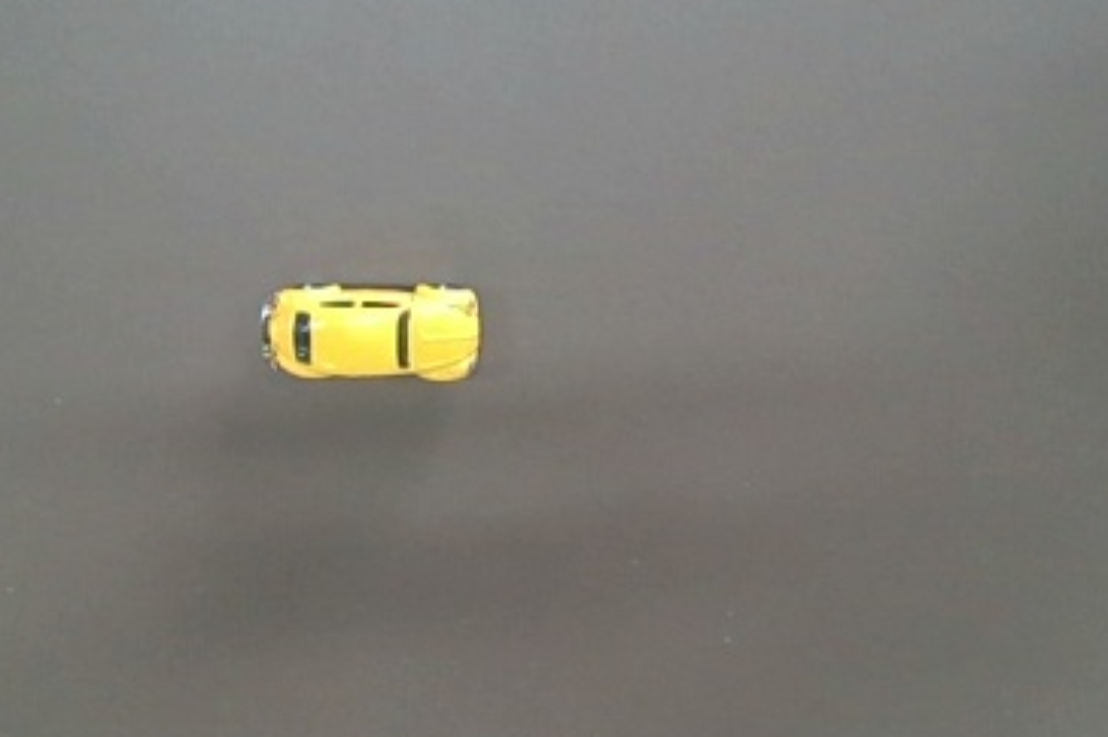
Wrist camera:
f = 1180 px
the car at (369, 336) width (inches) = 1.8
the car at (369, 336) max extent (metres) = 0.110
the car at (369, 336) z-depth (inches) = 22.8
